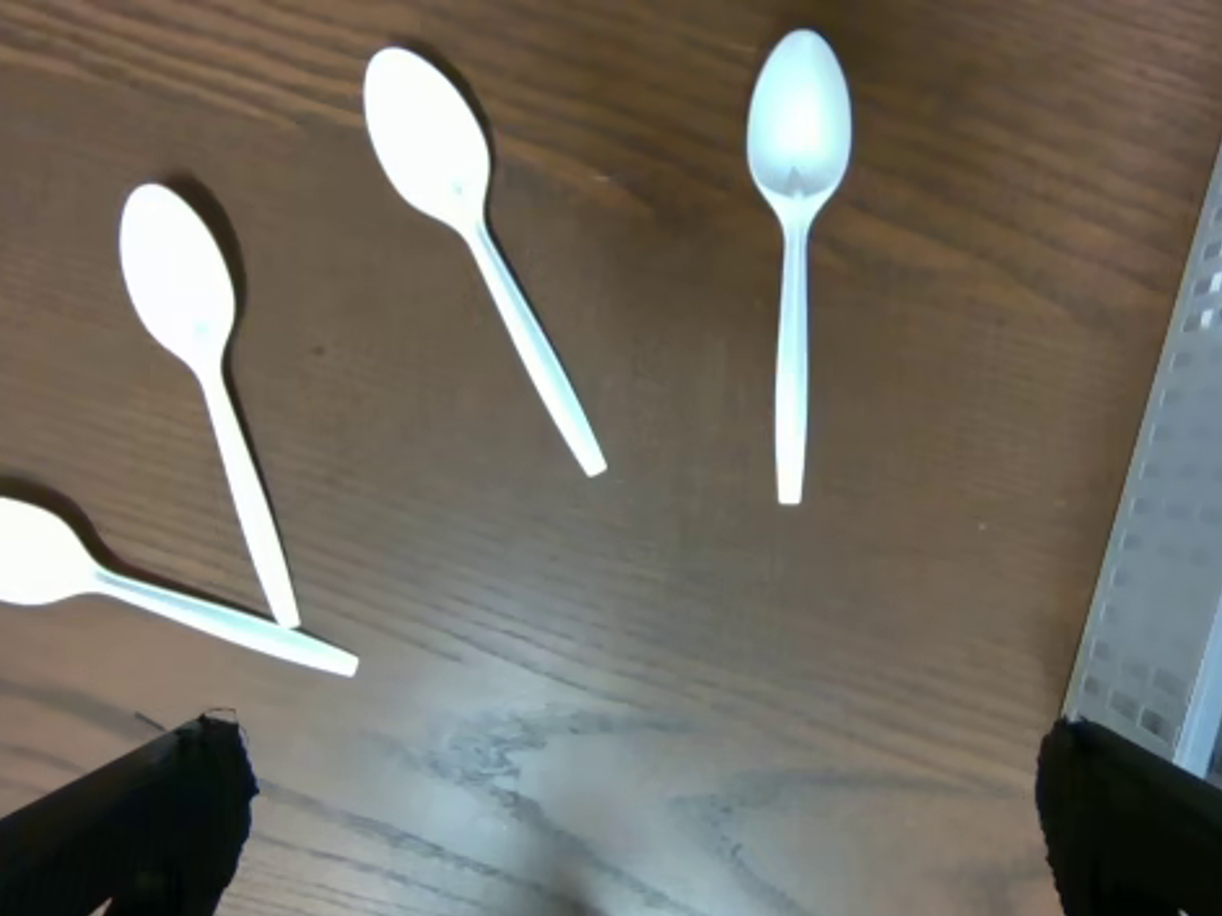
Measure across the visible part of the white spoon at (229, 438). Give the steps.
Real size ≈ 17.0 cm
Edges: (145, 184), (292, 625)
Apparent size = sqrt((292 - 145)^2 + (625 - 184)^2) = 465 px
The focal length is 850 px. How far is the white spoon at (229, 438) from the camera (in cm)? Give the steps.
Depth = focal length * real size / apparent size = 850 * 17.0 / 465 = 31.1 cm
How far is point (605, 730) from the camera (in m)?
0.321
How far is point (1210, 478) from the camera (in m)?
0.271
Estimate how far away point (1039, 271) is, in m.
0.313
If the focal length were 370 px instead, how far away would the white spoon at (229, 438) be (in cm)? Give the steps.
Depth = focal length * real size / apparent size = 370 * 17.0 / 465 = 13.5 cm
